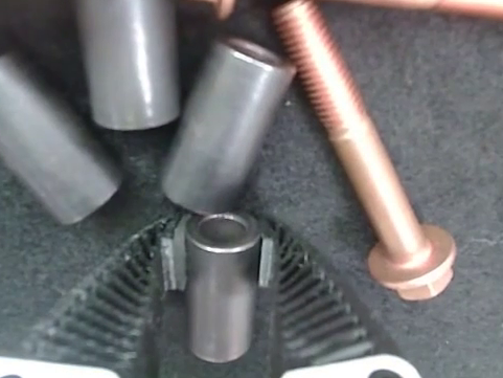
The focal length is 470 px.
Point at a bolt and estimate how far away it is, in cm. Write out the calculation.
Location: (411, 260)
Endpoints: (276, 24), (435, 295)
Span in the image = √((435 − 276)² + (295 − 24)²) = 314 px
Physical span ≈ 8.5 cm
Depth = focal length × physical span ÷ span in the image = 470 × 8.5 ÷ 314 = 12.7 cm
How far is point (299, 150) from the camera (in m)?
0.13
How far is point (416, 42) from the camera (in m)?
0.11
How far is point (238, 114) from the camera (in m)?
0.11
